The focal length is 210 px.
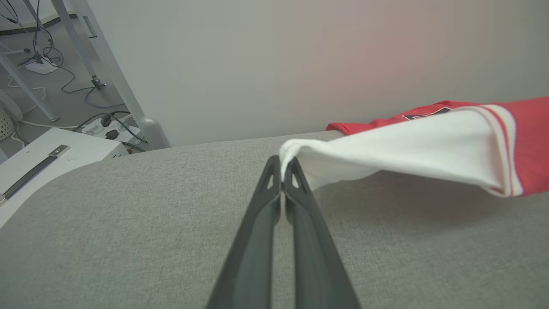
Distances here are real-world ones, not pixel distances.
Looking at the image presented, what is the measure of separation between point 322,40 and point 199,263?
14.04 inches

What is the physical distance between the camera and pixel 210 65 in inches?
14.51

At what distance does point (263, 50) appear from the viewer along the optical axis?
35.5 centimetres

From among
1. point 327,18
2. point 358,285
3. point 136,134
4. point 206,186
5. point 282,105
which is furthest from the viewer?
point 136,134

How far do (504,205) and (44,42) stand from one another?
6.955ft

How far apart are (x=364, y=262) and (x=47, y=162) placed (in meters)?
0.642

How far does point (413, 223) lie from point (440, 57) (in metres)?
0.374

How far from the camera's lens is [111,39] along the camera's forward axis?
1.070 ft

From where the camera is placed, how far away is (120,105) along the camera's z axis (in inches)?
33.43

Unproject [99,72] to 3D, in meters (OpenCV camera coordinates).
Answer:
(-0.919, -0.394, 1.065)

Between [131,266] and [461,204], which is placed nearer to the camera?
[131,266]

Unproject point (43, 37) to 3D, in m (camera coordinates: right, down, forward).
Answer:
(-1.518, -0.723, 1.273)

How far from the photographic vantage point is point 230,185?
19.1cm

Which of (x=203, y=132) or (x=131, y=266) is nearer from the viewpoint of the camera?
(x=131, y=266)

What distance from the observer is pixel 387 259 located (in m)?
0.141

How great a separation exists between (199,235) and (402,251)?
0.147m

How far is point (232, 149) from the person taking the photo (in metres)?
0.236

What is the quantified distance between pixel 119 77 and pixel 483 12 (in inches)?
25.16

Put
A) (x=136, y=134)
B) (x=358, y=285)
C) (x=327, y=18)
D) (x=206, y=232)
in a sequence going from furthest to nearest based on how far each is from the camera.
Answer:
(x=136, y=134) > (x=327, y=18) > (x=206, y=232) > (x=358, y=285)

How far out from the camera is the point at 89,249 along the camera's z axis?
15.3 cm

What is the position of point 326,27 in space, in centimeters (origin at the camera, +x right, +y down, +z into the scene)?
(8.4, -19.4, 33.3)

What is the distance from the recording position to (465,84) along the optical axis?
1.383 ft

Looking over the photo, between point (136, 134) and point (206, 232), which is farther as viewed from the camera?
point (136, 134)
